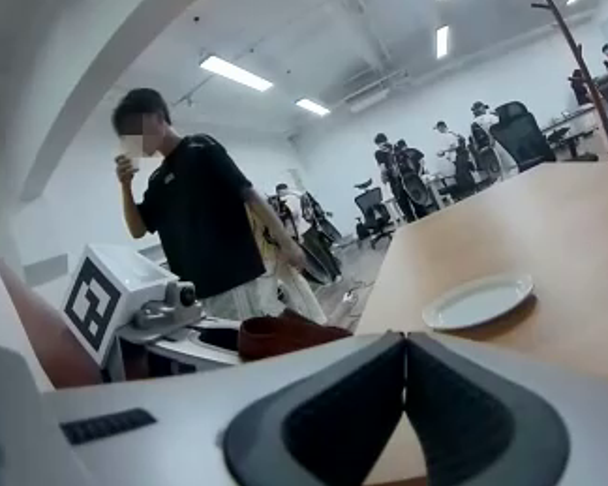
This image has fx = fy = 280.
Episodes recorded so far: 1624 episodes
(1) What depth does the camera see point (181, 310) at (cm)? Tell me briefly.
Solution: Depth: 25 cm.
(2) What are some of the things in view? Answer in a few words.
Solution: People, office chairs, a plate, ceiling lights
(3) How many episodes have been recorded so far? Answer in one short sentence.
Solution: 1624 episodes have been recorded so far.
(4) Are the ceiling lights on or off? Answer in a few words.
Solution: They are on
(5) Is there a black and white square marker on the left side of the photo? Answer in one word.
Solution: Yes
(6) From the camera's point of view, is the plate at pixel (479, 301) or point (513, 212) farther away? Tell me briefly.
Solution: It would be point (513, 212).
